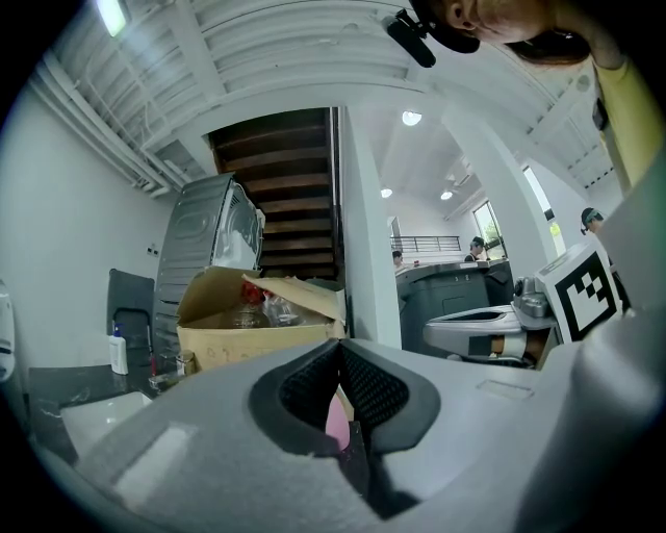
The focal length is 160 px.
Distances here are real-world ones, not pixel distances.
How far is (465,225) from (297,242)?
25.497ft

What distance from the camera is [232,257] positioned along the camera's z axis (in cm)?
83.0

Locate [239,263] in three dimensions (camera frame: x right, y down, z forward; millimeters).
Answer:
(-575, -2, 866)

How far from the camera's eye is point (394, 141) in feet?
12.259

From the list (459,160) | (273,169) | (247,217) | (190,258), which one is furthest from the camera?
(459,160)

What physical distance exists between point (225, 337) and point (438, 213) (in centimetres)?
868.0

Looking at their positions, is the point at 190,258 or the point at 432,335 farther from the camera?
the point at 190,258

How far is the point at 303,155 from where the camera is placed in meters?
1.345

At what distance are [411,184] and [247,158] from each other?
6.011 m

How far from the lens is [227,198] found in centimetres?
80.0

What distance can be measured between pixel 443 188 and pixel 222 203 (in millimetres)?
7417

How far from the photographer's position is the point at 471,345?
98mm

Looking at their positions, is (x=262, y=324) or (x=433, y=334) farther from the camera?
(x=262, y=324)

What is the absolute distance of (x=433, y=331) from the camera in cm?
13.9

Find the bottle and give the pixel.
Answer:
(337, 422)

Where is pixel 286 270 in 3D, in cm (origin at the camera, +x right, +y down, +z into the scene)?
(-76.6, 9.4, 242.3)

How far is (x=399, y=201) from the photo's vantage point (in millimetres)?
6696

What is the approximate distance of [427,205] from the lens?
21.302ft
